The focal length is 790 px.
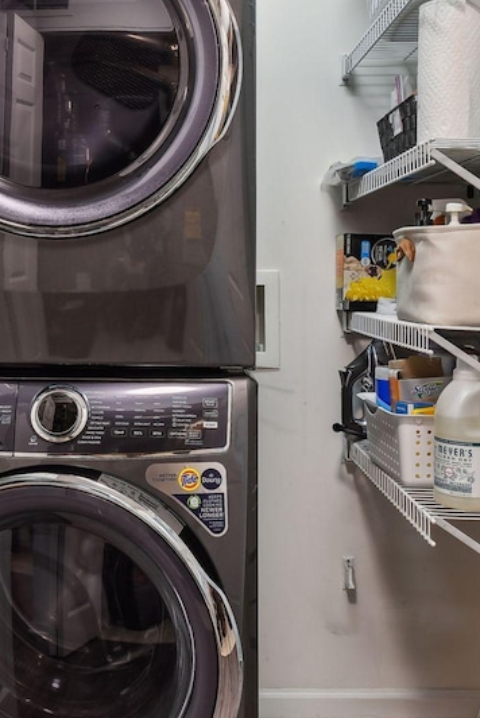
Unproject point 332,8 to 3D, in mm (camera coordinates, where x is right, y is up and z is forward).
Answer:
(238, 901, 1956)

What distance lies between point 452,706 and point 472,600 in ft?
0.85

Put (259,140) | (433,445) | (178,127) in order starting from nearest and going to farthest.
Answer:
(178,127) < (433,445) < (259,140)

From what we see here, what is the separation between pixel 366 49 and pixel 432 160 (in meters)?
0.51

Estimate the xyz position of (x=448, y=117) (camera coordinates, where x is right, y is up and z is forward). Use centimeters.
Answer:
(38, 44, 139)

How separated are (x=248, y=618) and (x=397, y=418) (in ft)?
1.71

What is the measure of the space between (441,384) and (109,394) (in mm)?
719

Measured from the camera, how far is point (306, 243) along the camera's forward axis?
202cm

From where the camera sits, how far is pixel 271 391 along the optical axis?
2.05 m

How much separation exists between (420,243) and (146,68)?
589mm

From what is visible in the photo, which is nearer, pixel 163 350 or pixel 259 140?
pixel 163 350

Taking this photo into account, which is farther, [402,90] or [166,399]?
[402,90]

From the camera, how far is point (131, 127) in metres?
1.30

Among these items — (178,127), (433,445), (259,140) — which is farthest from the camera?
(259,140)

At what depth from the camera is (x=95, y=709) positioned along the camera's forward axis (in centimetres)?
137

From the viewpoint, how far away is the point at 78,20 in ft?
4.18

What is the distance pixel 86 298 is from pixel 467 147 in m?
0.71

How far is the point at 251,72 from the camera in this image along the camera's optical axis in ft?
4.28

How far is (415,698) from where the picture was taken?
6.90 ft

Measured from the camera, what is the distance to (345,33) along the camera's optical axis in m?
1.97

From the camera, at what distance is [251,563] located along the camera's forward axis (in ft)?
4.35

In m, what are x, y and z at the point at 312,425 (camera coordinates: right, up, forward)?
(0.18, -0.16, 2.06)

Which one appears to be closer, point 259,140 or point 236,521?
point 236,521
